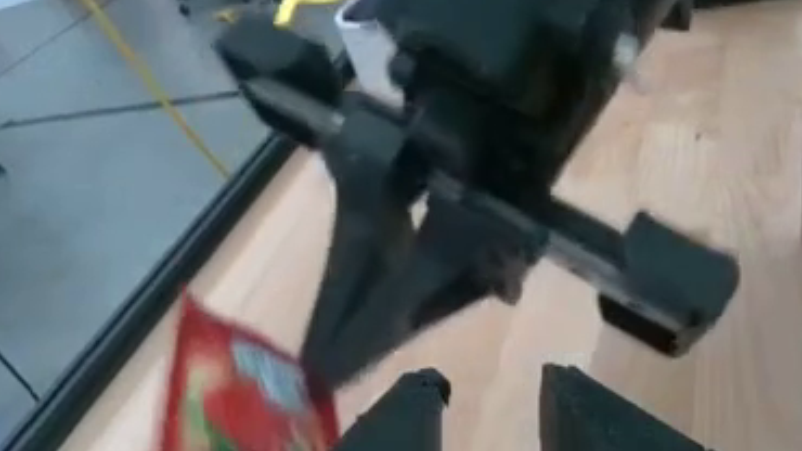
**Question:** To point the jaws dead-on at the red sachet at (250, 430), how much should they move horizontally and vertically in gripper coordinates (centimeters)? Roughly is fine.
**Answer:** left 5 centimeters; down 4 centimeters

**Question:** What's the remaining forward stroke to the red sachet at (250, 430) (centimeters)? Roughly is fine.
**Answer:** about 5 centimeters

